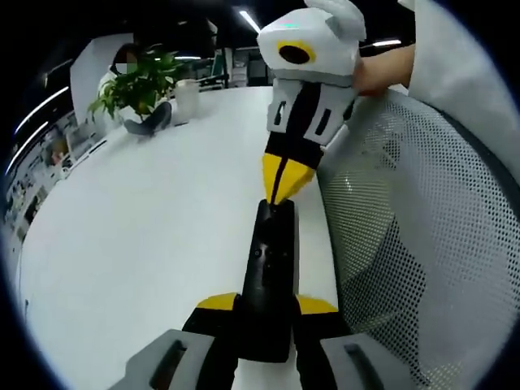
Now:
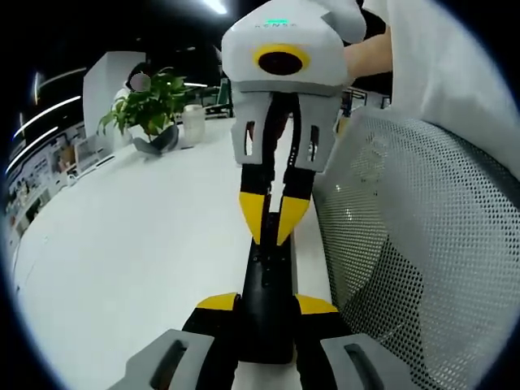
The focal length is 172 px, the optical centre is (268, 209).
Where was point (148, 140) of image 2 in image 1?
[140, 121]
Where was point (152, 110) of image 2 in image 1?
[142, 88]
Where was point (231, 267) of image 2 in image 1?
[235, 260]
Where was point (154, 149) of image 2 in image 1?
[147, 129]
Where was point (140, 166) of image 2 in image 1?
[134, 148]
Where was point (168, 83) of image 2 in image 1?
[157, 59]
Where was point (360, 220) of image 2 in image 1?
[367, 207]
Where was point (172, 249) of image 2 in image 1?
[173, 242]
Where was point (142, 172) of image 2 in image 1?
[136, 155]
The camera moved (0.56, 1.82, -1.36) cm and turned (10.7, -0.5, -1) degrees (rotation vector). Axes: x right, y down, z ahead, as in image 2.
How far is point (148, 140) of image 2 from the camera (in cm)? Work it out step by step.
In image 1: (140, 121)
Lens distortion: too large to triangulate
Depth ≈ 48.6 cm
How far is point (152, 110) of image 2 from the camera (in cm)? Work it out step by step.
In image 1: (142, 88)
Lens distortion: too large to triangulate
Depth ≈ 40.7 cm
